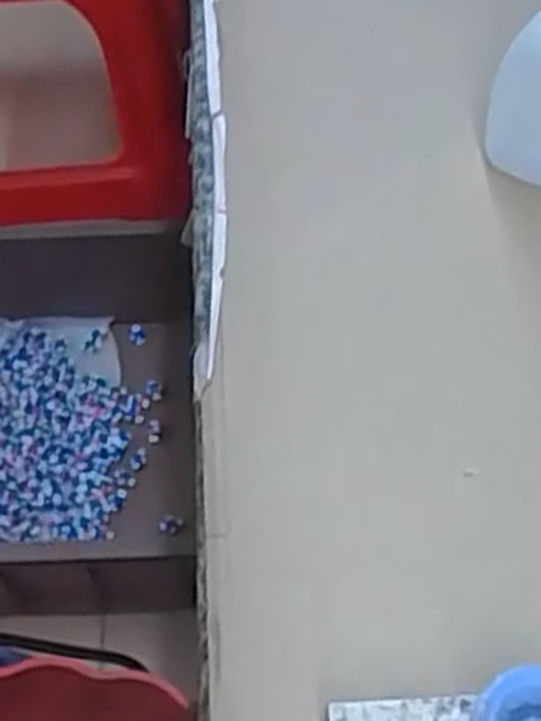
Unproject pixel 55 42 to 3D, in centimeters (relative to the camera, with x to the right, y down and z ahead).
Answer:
(-29.3, -43.3, 131.5)

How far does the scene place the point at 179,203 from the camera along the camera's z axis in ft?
3.586

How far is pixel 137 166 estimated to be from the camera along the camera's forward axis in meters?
1.065

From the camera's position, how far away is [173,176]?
3.501 ft

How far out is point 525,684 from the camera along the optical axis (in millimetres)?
236

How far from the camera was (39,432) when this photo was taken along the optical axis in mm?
1056

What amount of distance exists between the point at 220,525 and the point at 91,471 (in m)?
0.789

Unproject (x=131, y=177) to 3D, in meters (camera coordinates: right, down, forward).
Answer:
(-0.153, -0.201, 1.075)

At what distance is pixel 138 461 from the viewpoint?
3.457ft

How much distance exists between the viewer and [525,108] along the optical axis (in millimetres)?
315

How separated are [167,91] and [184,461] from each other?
1.249 feet

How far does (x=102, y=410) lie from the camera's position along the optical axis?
107.8 centimetres

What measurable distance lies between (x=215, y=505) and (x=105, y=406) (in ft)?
2.686

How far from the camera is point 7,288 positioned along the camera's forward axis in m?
1.073

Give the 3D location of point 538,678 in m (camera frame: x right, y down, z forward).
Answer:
(0.059, 0.070, 0.235)

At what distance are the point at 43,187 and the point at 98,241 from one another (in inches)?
4.98
